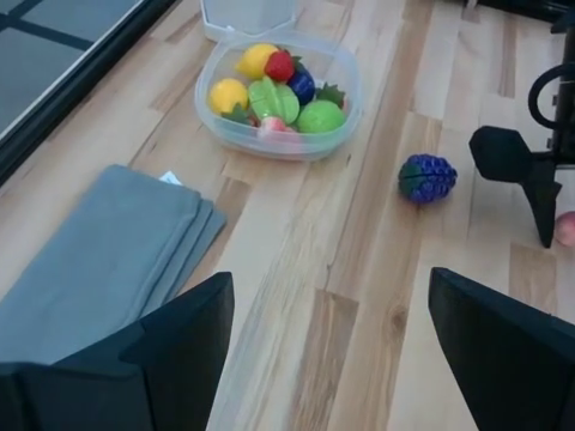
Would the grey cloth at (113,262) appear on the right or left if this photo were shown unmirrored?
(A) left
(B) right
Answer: A
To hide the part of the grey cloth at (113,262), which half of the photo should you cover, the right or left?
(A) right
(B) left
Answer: B
